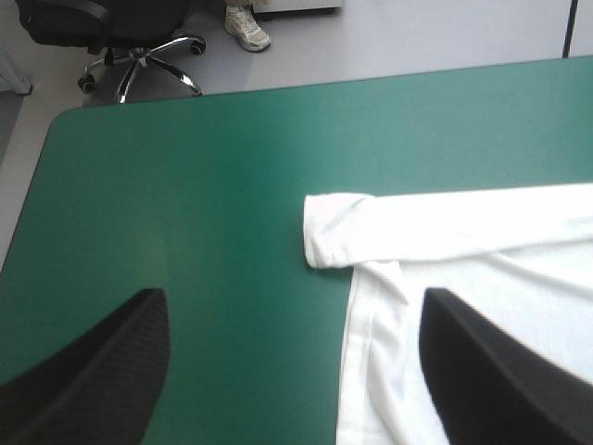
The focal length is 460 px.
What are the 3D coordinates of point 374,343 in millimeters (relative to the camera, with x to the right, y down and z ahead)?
(74, 130, 416)

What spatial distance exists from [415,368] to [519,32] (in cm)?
174.5

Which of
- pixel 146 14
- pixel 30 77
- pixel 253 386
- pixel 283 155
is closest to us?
pixel 253 386

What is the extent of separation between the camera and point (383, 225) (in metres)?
0.476

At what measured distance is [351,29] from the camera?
1.910 m

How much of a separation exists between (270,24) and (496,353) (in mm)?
2079

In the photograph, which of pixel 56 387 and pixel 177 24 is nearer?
pixel 56 387

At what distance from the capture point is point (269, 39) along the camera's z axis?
1.933m

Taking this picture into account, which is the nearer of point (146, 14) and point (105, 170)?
point (105, 170)

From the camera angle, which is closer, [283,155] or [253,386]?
[253,386]

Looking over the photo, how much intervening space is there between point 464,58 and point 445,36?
143 millimetres

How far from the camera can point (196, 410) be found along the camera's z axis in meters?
0.404

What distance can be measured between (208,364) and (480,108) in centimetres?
42.3

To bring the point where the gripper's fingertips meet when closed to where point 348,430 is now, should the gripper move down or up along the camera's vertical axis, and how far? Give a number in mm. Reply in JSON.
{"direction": "down", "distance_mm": 159}

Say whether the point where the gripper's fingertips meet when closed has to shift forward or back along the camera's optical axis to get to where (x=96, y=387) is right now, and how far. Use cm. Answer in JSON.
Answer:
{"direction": "back", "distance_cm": 4.0}

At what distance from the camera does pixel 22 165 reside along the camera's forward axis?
185.9 centimetres

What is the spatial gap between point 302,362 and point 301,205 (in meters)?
0.169

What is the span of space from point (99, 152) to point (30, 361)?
259 mm

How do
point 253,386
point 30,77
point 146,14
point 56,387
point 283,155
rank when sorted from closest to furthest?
1. point 56,387
2. point 253,386
3. point 283,155
4. point 146,14
5. point 30,77

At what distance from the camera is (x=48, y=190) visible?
0.564m

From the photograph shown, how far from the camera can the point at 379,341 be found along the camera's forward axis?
0.416 m

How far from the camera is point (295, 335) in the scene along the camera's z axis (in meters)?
0.430

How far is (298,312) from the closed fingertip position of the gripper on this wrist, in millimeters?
330

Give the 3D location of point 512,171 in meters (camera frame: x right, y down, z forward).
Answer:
(0.239, -0.031, 0.502)

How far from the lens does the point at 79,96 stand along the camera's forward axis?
2.052 meters

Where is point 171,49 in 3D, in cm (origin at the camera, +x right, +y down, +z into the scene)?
(-52.3, -65.0, 199.4)

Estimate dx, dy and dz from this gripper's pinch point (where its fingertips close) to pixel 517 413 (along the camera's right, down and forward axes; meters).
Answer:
(0.034, 0.002, -0.047)
